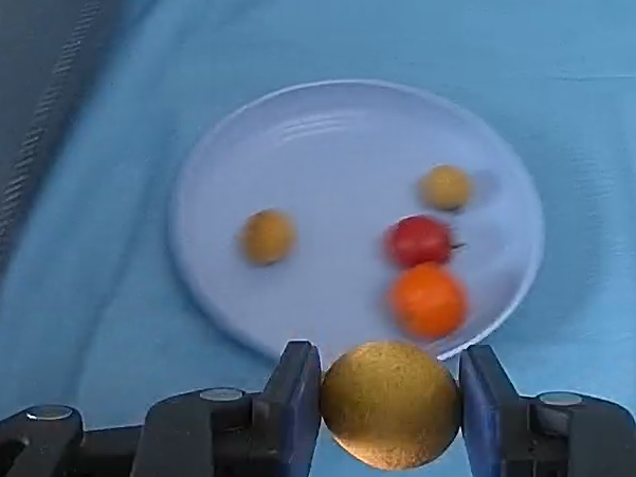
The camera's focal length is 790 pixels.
If the robot grabbed at the view's centre and missed the blue cloth at (629,227), on which side of the blue cloth at (629,227) did that attempt land, right or left?

left

Because of the orange at (428,298), which side of the frame is the safe lane, left or right?

left

If you covered the left half of this photo with your hand, would most of the orange at (428,298) still be visible?

yes

If someone denied that the yellow fruit at (391,407) is farther from the camera than the orange at (428,298), would they be wrong or right?

right

If the camera fired its flash, would the orange at (428,298) catch more of that light than the yellow fruit at (391,407)?

no

